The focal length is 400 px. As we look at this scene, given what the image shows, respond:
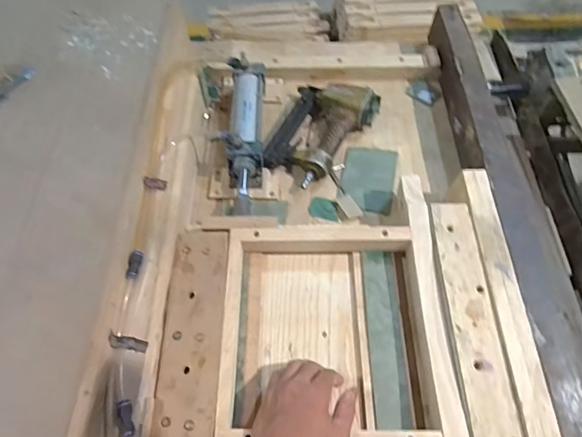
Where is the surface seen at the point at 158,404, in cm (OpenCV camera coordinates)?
(-16.5, 23.1, 49.0)

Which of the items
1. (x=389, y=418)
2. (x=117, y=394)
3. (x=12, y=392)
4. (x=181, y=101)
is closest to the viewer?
(x=12, y=392)

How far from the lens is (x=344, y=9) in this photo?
1583 millimetres

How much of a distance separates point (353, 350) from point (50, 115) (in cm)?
57.0

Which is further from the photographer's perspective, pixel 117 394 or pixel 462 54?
pixel 462 54

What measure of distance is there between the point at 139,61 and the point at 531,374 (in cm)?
71.8

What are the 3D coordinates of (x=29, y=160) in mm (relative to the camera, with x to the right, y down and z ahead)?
(-371, -82, 548)

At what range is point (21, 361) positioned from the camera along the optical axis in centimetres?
43.6

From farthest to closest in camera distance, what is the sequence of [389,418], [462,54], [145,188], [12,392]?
1. [462,54]
2. [145,188]
3. [389,418]
4. [12,392]

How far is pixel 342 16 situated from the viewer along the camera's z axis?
1.620 m

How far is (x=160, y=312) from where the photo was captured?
0.538 m

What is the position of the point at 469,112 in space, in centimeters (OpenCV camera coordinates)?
(31.1, -18.6, 72.0)

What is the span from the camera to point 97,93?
611 millimetres

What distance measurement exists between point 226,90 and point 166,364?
561mm

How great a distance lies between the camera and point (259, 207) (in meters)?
0.697

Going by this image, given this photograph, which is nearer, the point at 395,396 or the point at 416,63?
the point at 395,396

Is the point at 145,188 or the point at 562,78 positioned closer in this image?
the point at 145,188

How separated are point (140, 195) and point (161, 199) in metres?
0.033

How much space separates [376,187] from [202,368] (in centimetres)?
41.8

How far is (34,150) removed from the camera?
0.558 m

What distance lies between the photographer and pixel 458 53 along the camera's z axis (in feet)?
2.544

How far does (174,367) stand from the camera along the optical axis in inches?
20.21

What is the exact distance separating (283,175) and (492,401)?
18.08 inches
